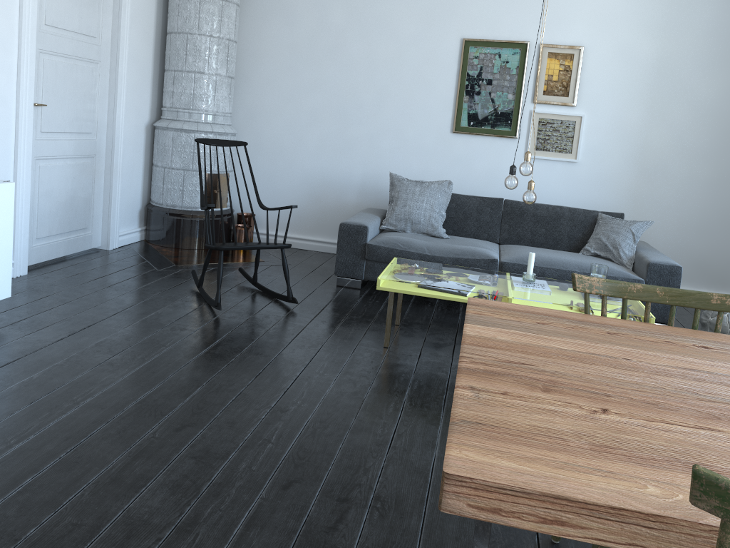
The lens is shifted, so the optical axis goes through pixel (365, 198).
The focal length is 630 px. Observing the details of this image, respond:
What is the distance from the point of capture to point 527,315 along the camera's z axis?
1.75 meters

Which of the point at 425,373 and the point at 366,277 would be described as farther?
the point at 366,277

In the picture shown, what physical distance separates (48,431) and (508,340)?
5.66 feet

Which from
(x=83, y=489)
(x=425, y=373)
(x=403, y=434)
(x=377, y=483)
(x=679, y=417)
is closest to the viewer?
(x=679, y=417)

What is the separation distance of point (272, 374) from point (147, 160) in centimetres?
323

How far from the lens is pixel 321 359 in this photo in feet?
10.5

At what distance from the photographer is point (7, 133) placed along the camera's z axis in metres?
3.91

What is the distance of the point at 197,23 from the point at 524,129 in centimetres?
291

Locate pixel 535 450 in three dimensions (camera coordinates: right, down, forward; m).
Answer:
(0.27, 0.39, 0.98)

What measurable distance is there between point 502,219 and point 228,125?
2506mm

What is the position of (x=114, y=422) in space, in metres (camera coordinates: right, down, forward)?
(-0.94, 0.84, 2.36)

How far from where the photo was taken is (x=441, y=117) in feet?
18.2

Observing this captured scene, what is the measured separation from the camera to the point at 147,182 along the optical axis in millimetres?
5589

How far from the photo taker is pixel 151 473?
2.06 meters

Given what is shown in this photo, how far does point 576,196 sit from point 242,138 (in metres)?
3.06

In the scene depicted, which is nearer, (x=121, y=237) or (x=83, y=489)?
(x=83, y=489)

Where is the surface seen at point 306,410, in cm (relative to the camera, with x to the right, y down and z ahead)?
(-24, 88, 261)

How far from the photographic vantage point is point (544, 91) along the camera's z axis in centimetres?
534

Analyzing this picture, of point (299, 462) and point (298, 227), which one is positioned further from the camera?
point (298, 227)

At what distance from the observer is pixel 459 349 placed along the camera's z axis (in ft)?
11.6

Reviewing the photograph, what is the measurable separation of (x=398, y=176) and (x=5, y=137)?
2.80 m

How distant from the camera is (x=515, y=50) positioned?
536 cm

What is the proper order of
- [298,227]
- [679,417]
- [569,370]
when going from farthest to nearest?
1. [298,227]
2. [569,370]
3. [679,417]
